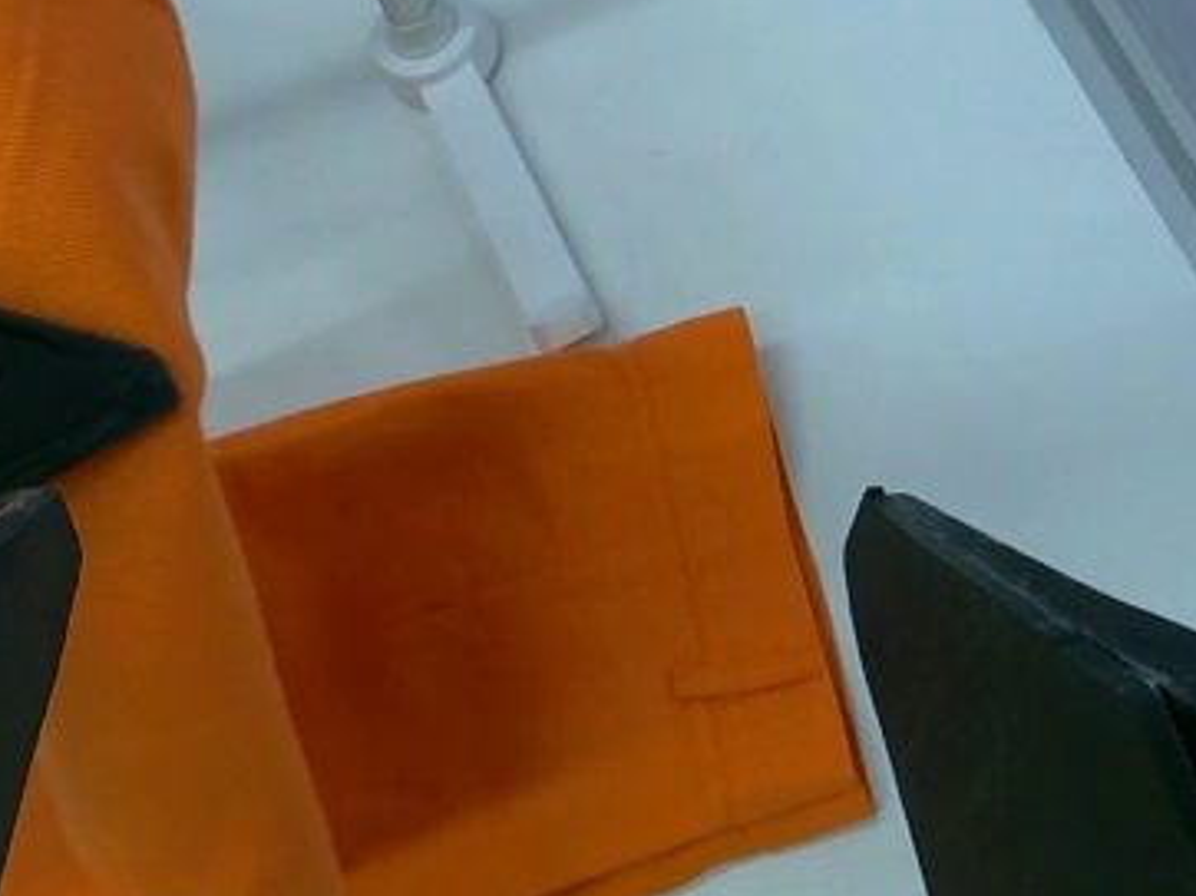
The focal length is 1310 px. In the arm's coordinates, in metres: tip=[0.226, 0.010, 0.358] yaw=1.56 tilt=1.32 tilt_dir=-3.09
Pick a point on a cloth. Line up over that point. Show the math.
Cloth: pixel (497, 676)
Going straight down, the gripper lands at: (722, 829)
Gap right in the picture ≈ -0.080 m
Gap up in the picture ≈ 0.057 m
Picture right, in the arm's axes = (cos(yaw), sin(yaw)) = (cos(1.56), sin(1.56)) = (0.011, 1.000)
Picture up, in the arm's axes = (-sin(yaw), cos(yaw)) = (-1.000, 0.011)
Move = gap right · picture right + gap up · picture up = -0.080 · (0.011, 1.000) + 0.057 · (-1.000, 0.011) = (-0.058, -0.079) m
Goal = tip + move = (0.226, 0.010) + (-0.058, -0.079) = (0.168, -0.069) m
Distance to move = √((-0.058)² + (-0.079)²) = 0.098 m
Already lined up (within 0.02 m)? 0.098 ≥ 0.02, so no
